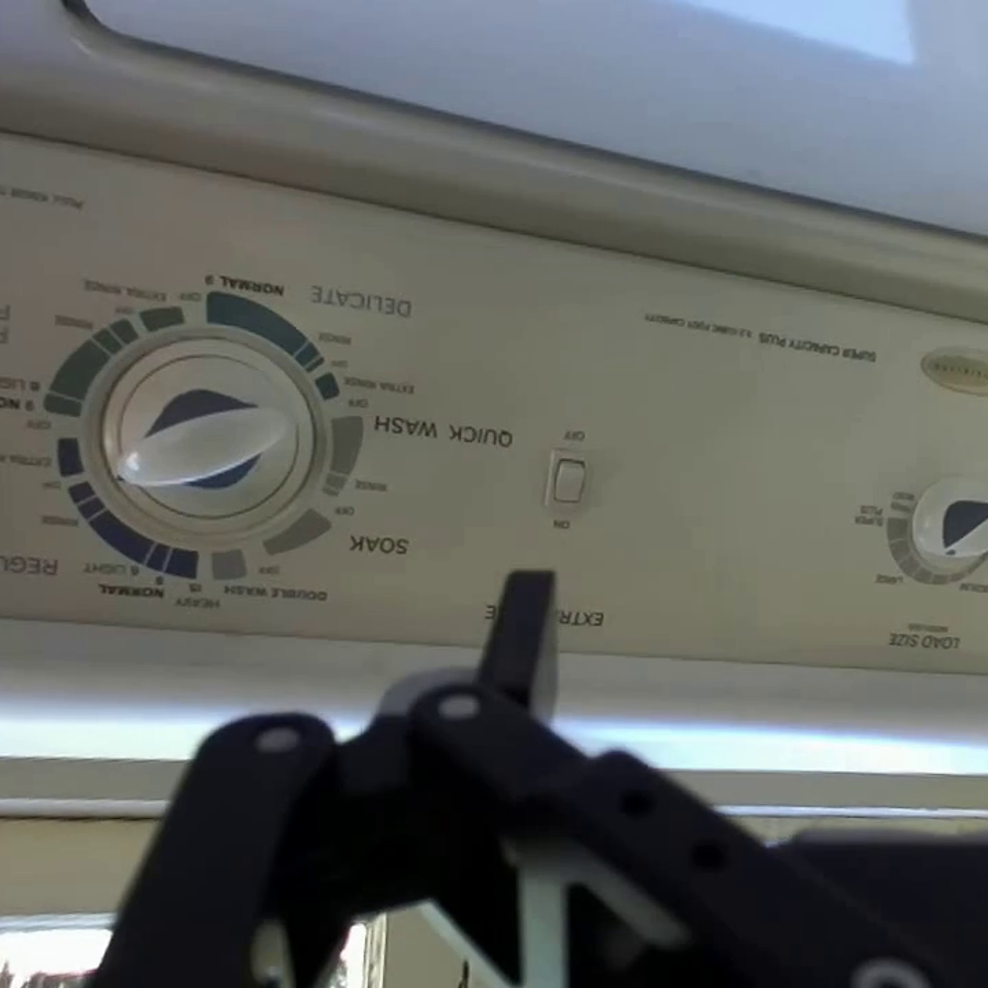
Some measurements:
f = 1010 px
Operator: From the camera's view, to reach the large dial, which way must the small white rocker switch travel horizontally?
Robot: left
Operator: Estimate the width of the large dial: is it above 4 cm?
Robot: yes
